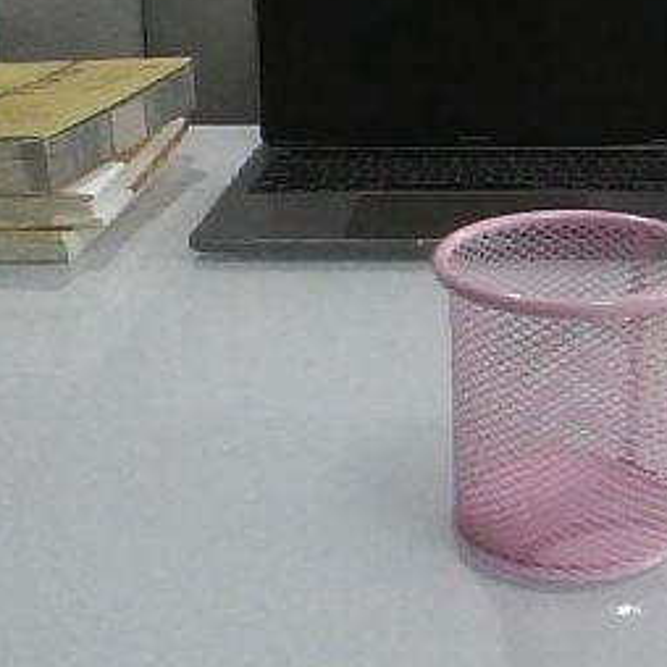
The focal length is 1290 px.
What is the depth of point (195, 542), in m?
0.439
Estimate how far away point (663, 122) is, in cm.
87.8
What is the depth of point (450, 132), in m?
0.886
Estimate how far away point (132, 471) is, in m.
0.482
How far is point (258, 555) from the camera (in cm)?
43.0
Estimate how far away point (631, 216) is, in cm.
44.3
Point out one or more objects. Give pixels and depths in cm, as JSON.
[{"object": "middle cream book", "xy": [95, 195], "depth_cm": 70.4}, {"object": "pink mesh pen holder", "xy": [573, 332], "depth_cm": 38.1}, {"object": "dark grey laptop", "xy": [452, 30], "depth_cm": 87.3}]
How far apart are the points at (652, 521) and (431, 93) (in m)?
0.529
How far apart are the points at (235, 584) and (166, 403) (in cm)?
14.4
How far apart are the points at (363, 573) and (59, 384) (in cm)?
20.6
